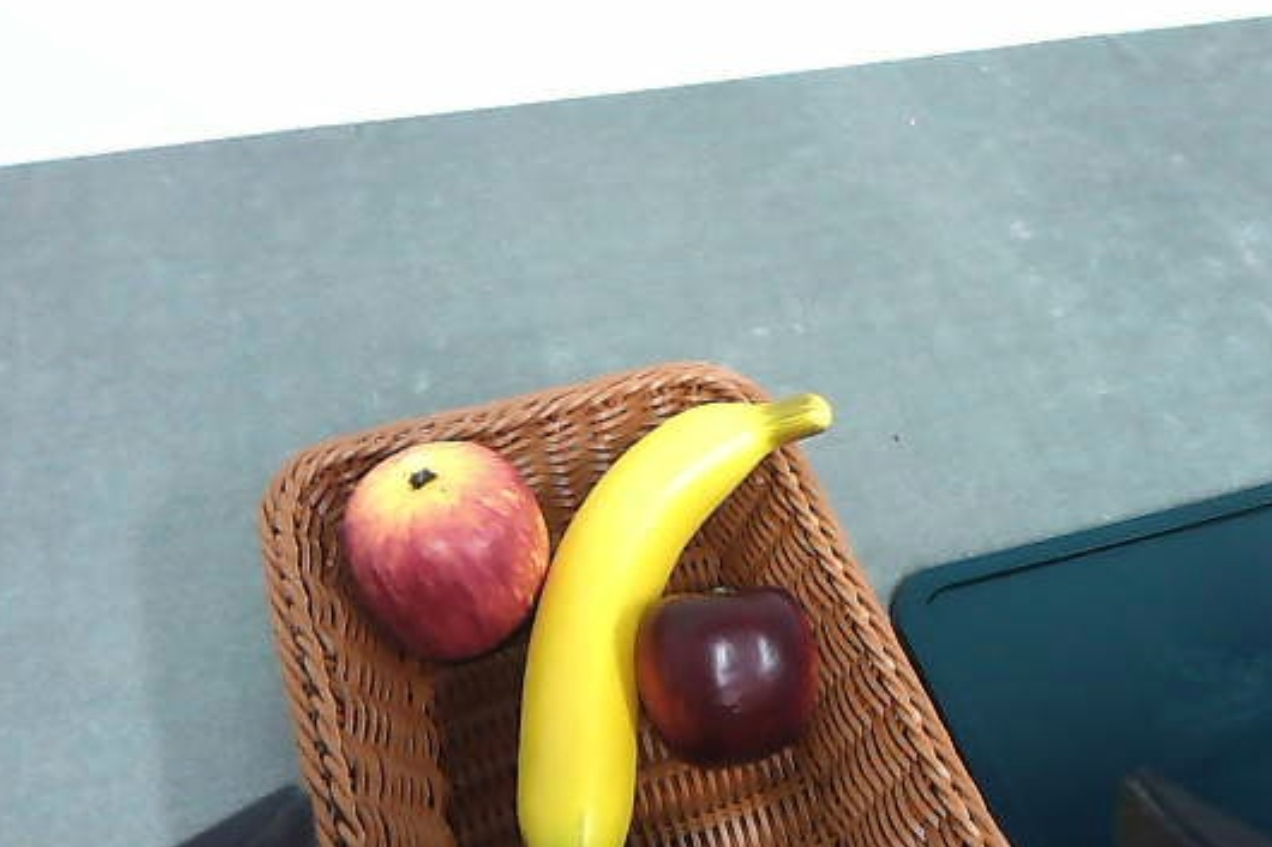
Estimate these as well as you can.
what's the real distance the red apple at <445, 548> to the banana at <620, 608>
Use metres.
roughly 0.064 m
is the red apple at <445, 548> thinner than 0.1 m across
Yep.
Is the dark purple-brown fruit at <728, 673>'s width under 0.08 m?
Yep.
Which of the two, the dark tray at <1208, 668> or the dark purple-brown fruit at <728, 673>, is further from the camera?
The dark tray, I'd say.
